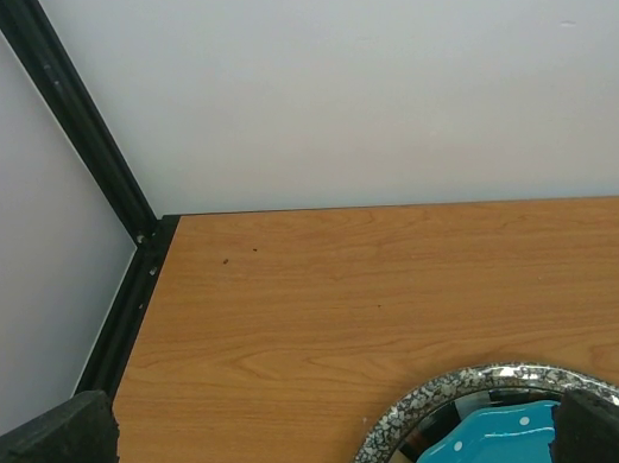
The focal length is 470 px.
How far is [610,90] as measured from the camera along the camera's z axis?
430mm

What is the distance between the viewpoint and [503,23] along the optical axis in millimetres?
396

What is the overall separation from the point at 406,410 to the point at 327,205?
277mm

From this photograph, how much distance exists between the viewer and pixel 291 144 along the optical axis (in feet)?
1.66

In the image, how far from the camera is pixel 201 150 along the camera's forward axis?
1.715 feet

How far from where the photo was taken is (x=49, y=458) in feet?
0.24

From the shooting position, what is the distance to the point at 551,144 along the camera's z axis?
0.48 m

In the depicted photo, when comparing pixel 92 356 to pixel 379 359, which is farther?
pixel 92 356

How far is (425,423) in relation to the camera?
0.33 meters

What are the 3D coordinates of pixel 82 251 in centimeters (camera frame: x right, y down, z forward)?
(-24.2, 2.1, 50.1)

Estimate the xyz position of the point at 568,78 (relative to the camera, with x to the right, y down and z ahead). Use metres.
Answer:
(0.240, -0.141, 0.425)

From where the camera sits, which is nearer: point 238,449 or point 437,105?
point 238,449

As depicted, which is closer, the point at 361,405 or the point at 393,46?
the point at 361,405

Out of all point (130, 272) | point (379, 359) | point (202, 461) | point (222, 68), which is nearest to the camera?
point (202, 461)

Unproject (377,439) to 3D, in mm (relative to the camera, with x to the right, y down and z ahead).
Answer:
(51, 156, 340)

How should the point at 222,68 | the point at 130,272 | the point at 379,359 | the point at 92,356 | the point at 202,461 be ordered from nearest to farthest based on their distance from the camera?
1. the point at 202,461
2. the point at 379,359
3. the point at 222,68
4. the point at 92,356
5. the point at 130,272

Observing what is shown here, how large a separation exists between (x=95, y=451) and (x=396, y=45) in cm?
40.9

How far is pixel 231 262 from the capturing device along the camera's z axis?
51.1cm

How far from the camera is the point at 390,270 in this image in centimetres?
47.4

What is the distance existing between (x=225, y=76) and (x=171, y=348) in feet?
0.87

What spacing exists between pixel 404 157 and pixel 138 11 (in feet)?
0.95

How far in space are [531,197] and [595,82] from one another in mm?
144

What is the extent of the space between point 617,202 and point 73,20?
1.889ft
